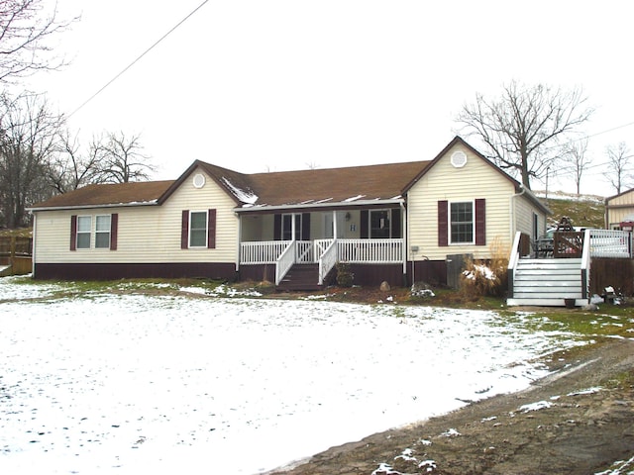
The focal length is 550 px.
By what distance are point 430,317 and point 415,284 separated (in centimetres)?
466

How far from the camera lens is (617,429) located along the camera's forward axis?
5.06 metres

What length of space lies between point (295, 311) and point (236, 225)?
8681mm

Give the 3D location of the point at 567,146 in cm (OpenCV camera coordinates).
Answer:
(2070, -750, 4569)

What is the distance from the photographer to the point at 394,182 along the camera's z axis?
21.6 metres

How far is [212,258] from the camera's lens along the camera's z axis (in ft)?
72.6

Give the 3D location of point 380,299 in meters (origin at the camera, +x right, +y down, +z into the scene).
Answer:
(1.95, 1.89, 16.88)

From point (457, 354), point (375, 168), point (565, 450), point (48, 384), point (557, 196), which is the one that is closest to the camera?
point (565, 450)

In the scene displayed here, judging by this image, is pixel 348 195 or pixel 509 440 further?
pixel 348 195

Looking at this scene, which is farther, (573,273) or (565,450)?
(573,273)

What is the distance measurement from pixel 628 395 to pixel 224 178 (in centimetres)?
1856

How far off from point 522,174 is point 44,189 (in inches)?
1576

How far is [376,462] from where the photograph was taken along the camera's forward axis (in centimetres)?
447

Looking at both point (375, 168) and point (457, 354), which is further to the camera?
point (375, 168)

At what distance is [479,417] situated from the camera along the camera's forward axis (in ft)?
19.0

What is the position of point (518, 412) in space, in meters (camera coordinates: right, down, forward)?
(2.14, 1.86, 5.86)

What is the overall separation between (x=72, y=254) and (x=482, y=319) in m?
18.9

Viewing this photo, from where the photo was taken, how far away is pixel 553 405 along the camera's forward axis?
607cm

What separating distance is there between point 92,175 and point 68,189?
16.3 feet

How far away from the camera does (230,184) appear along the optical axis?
22.6 meters

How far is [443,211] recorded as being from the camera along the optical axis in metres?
18.7

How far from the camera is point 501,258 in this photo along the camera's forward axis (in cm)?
1695

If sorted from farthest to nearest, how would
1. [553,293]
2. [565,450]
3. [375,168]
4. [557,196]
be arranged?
[557,196] > [375,168] > [553,293] > [565,450]
